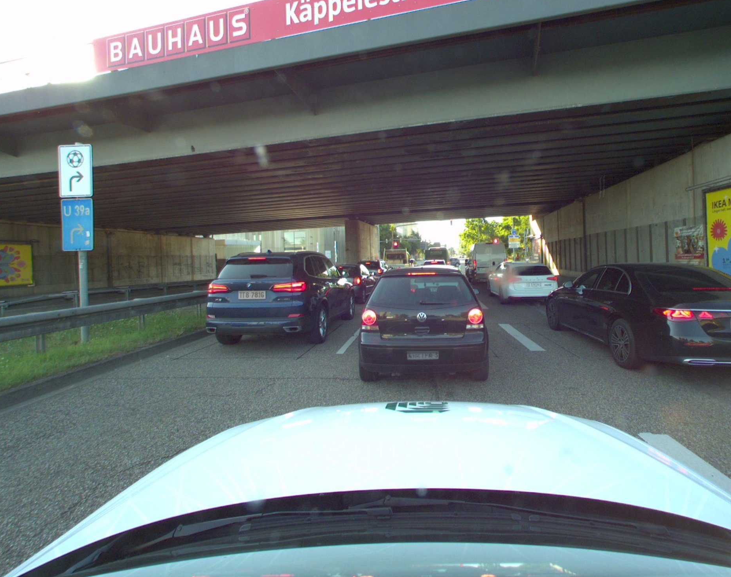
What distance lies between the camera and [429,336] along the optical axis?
14.5 ft

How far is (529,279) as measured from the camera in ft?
38.2

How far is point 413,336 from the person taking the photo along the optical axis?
4325 millimetres

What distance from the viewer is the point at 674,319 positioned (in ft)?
13.4

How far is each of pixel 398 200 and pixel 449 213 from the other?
29.5ft

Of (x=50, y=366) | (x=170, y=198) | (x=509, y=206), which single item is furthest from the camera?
(x=509, y=206)

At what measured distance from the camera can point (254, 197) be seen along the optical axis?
67.4 ft

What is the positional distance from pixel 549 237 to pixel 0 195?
3147cm

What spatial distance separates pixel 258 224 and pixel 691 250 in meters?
32.0

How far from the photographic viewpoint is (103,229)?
3266 cm

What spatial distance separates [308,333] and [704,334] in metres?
5.85

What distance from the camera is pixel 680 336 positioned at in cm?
406

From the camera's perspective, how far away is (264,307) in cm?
674

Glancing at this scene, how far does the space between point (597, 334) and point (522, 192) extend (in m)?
16.3

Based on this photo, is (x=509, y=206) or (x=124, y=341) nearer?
(x=124, y=341)

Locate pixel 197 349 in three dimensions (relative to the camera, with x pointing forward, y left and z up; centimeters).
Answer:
(732, 292, -105)

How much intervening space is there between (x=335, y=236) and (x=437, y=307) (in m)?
72.7

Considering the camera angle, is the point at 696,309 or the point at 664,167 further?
the point at 664,167

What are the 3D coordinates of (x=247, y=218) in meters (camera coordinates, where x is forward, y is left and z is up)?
(30.33, 8.89, 5.43)

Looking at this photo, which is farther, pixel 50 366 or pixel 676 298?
pixel 50 366

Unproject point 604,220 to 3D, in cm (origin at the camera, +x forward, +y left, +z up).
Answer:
(1721, -1177, 324)

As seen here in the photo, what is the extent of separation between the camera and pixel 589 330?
6133mm

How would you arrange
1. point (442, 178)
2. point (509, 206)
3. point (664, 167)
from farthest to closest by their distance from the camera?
point (509, 206) → point (442, 178) → point (664, 167)
